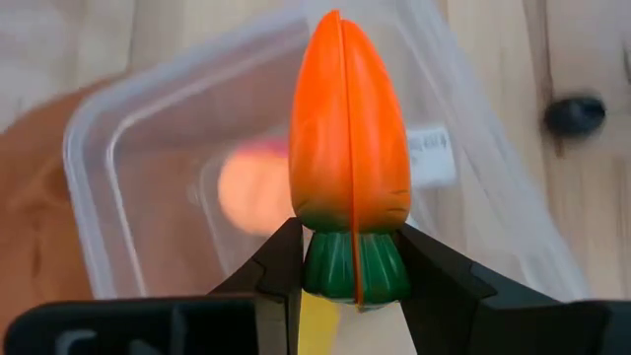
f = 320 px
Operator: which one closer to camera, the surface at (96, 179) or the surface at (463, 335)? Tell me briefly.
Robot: The surface at (463, 335).
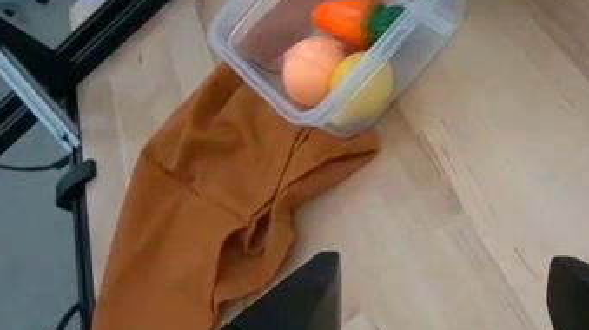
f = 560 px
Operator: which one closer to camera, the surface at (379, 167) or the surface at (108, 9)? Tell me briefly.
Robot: The surface at (379, 167).
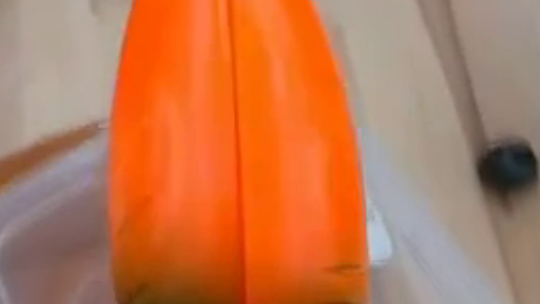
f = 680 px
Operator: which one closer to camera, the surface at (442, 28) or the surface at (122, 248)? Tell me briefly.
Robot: The surface at (122, 248).
